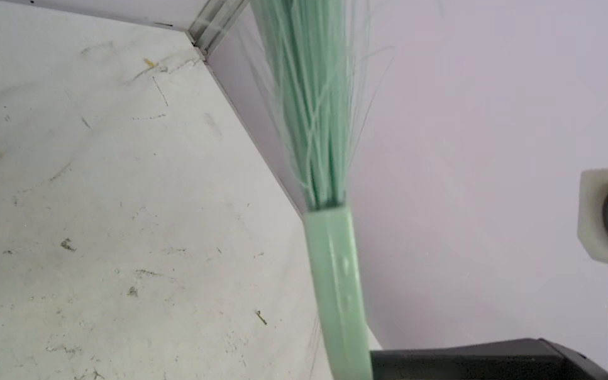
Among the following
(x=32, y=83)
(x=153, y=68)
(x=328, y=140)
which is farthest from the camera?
(x=153, y=68)

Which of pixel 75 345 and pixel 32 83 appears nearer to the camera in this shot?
pixel 75 345

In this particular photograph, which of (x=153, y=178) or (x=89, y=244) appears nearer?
(x=89, y=244)

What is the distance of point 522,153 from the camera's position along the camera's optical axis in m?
0.481

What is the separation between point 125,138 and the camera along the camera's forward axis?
0.416 meters

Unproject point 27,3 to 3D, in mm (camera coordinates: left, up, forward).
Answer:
(272, 169, 448)

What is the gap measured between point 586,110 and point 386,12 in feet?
0.816

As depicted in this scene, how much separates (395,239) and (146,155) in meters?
0.329

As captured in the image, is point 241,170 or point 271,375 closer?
point 271,375

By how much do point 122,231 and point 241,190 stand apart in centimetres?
16.2

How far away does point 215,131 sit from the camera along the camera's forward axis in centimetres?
52.2

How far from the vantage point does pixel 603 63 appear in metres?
0.432

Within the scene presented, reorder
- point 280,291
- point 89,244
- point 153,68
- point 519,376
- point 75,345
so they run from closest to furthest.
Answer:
point 519,376, point 75,345, point 89,244, point 280,291, point 153,68

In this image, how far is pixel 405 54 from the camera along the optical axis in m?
0.526

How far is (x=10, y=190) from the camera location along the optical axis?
313 mm

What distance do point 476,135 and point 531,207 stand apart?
0.333ft

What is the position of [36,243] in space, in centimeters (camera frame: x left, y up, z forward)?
(18.7, -3.6, 30.5)

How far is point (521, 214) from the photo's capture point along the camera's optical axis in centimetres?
49.2

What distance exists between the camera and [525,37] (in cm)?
46.2

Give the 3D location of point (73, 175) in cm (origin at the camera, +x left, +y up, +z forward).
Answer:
(18.6, 1.0, 35.5)

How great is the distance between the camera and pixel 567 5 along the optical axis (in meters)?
0.439

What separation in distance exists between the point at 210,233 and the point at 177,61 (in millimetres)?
230

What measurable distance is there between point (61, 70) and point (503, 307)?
0.543 meters
